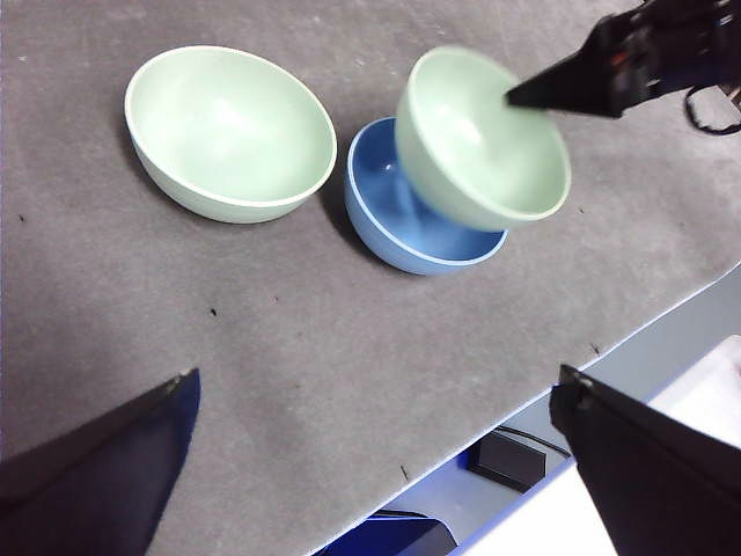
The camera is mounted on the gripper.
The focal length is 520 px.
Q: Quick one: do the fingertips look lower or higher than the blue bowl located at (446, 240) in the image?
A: The fingertips are lower in the image.
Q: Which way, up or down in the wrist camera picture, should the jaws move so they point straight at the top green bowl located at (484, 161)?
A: I'd say up.
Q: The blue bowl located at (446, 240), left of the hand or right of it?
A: Right for the blue bowl located at (446, 240).
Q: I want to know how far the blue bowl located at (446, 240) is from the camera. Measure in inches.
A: I'd estimate 17.1 inches.
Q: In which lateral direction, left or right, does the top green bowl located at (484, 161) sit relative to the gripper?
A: Right, no doubt.
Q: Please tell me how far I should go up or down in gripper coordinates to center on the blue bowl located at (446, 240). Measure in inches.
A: Shift 2.0 inches down.
